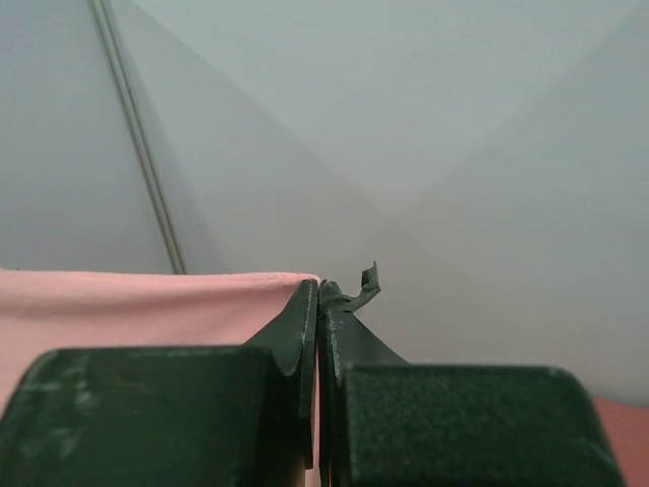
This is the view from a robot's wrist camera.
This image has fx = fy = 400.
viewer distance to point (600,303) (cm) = 65.5
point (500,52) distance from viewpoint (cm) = 57.8
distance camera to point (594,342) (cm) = 68.6
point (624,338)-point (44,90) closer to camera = point (624,338)
